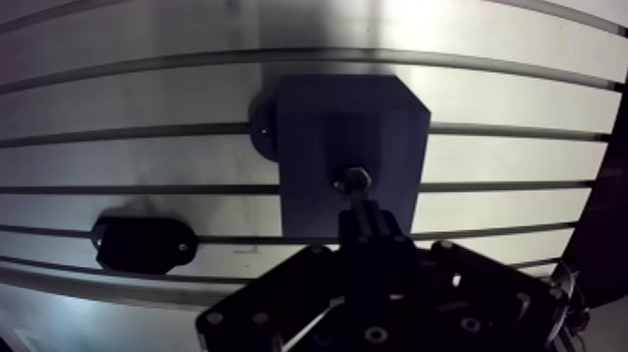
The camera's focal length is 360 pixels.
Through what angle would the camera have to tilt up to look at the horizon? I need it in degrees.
59

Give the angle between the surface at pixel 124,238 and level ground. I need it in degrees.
43

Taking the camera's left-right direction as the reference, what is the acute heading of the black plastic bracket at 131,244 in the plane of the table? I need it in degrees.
1

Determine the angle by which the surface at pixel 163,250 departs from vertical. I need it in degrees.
66

